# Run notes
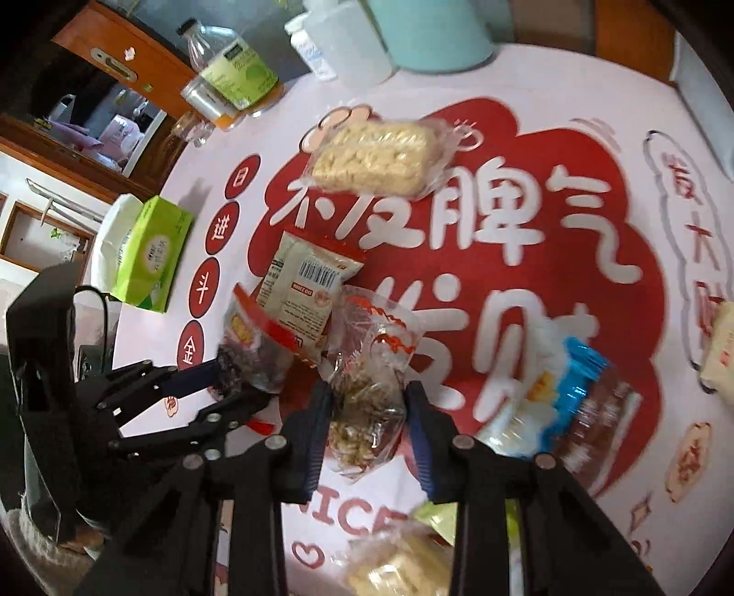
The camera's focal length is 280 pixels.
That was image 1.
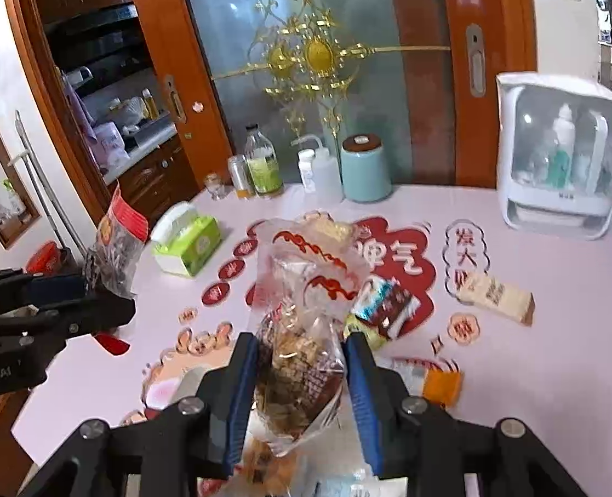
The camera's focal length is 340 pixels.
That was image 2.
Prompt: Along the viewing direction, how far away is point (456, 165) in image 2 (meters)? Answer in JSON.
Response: {"value_m": 0.736}

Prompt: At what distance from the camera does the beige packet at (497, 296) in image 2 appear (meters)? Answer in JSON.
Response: {"value_m": 0.456}

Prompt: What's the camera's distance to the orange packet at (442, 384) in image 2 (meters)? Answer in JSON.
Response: {"value_m": 0.371}

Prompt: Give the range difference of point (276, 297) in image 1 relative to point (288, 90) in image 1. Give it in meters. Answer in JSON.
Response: {"value_m": -0.115}

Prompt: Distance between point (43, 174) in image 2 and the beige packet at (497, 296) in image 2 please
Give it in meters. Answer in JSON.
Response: {"value_m": 1.844}

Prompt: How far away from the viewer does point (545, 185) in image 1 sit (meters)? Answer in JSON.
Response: {"value_m": 0.144}

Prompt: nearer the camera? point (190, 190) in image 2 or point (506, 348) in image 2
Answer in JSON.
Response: {"value": "point (506, 348) in image 2"}

